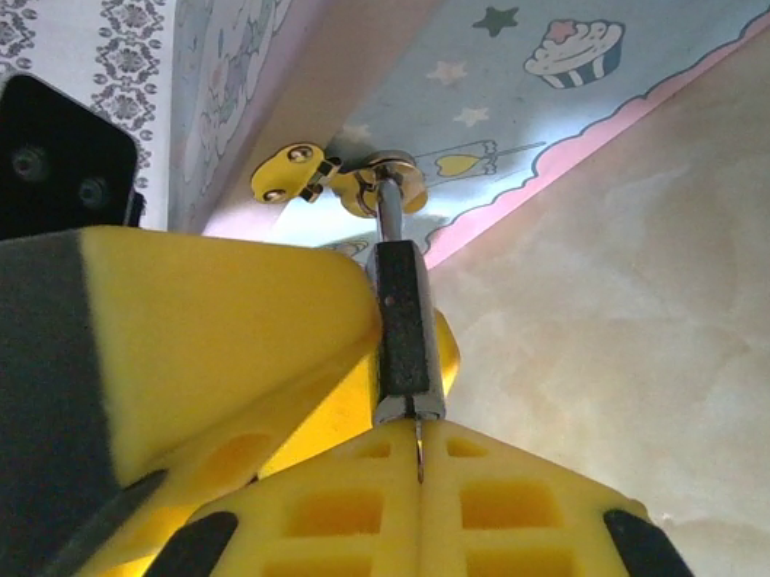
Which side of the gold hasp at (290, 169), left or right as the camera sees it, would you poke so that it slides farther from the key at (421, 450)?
Right.
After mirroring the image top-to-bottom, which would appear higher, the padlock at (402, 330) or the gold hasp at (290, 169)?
The padlock.
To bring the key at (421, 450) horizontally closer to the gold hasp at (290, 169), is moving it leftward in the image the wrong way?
No.
